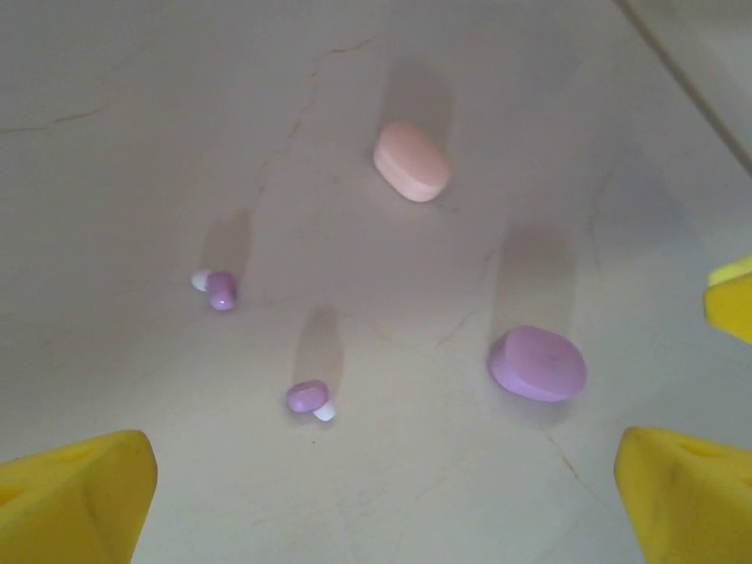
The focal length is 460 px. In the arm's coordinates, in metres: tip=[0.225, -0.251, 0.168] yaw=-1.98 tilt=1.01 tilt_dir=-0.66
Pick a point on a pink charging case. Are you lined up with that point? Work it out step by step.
Pink charging case: pixel (411, 161)
Where the gripper would land if lowered vertically: (268, 503)
Offset right in the picture ≈ 0.070 m
Offset up in the picture ≈ 0.211 m
Picture right, in the arm's axes = (cos(yaw), sin(yaw)) = (cos(-1.98), sin(-1.98)) = (-0.398, -0.917)
Picture up, in the arm's axes = (-sin(yaw), cos(yaw)) = (0.917, -0.398)
Move = offset right × picture right + offset up × picture up = 0.070 × (-0.398, -0.917) + 0.211 × (0.917, -0.398) = (0.166, -0.148) m
Target = tip + move = (0.225, -0.251) + (0.166, -0.148) = (0.391, -0.399) m
Distance to move = √(0.166² + (-0.148)²) = 0.222 m
Lined up (within 0.02 m)? 0.222 ≥ 0.02, so no
